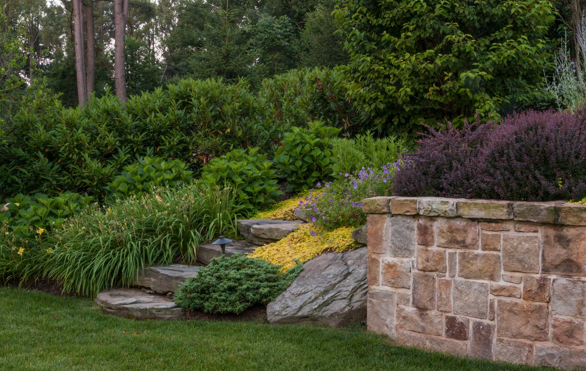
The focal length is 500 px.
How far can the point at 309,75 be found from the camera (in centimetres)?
872

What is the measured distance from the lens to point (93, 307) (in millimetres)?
5137

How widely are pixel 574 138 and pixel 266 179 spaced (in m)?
4.10

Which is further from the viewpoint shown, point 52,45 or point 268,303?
point 52,45

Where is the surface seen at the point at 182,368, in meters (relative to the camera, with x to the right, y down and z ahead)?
(-0.79, 1.30, 3.54)

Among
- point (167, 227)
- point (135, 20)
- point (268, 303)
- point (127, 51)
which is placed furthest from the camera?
point (135, 20)

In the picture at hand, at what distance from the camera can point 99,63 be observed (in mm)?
26547

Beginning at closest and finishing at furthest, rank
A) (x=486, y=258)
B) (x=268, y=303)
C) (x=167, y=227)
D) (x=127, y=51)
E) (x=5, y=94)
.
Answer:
(x=486, y=258) < (x=268, y=303) < (x=167, y=227) < (x=5, y=94) < (x=127, y=51)

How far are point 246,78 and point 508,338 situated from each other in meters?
13.8

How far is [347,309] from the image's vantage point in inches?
174

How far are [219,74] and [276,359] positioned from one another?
13.8m

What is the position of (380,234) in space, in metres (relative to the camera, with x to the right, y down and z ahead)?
(0.73, 0.41, 4.16)

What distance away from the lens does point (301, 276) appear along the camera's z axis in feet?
16.1

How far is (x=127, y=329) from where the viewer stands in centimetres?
446

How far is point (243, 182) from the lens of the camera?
668cm

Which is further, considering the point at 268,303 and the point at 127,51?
the point at 127,51

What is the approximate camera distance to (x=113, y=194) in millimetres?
6996

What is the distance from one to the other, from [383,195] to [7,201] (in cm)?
530

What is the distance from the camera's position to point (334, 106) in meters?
8.40

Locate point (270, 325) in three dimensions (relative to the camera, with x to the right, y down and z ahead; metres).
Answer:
(-0.20, 1.25, 4.43)

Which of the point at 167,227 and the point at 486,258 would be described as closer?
the point at 486,258

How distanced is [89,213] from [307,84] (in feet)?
13.8

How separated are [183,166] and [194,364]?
4162 mm
